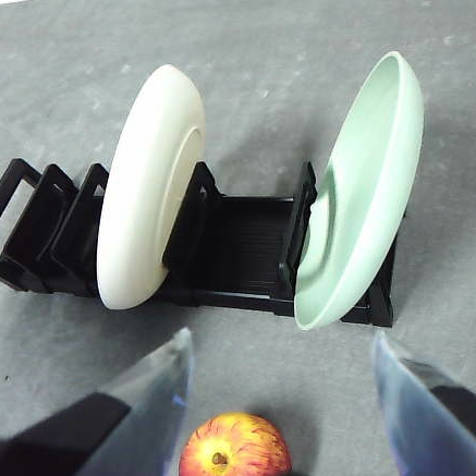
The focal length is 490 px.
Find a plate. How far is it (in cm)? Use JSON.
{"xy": [366, 142], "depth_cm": 39.4}
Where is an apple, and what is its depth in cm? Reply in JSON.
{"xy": [235, 452], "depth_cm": 31.4}
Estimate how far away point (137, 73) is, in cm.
66.5
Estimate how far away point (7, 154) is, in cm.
65.7
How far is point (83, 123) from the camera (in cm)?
64.3
